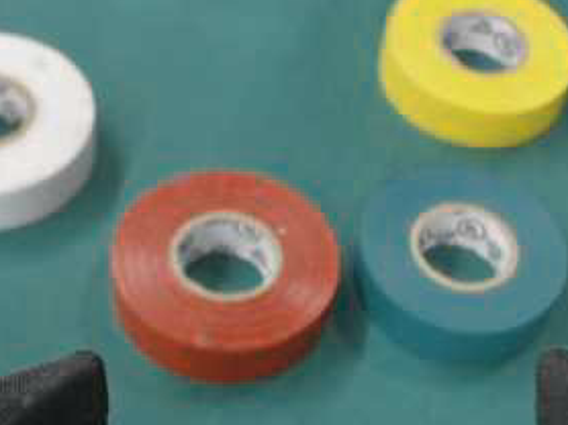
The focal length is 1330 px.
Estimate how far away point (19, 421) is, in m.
0.13
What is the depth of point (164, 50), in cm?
48.6
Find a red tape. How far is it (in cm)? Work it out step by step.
Location: (227, 336)
Endpoints: (111, 276), (338, 276)
Span in the image = 338 - 111 = 227 px
Real span ≈ 7.0 cm
Distance = focal length * real span / span in the image = 1330 * 7.0 / 227 = 41.0 cm
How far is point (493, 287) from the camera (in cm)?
42.6
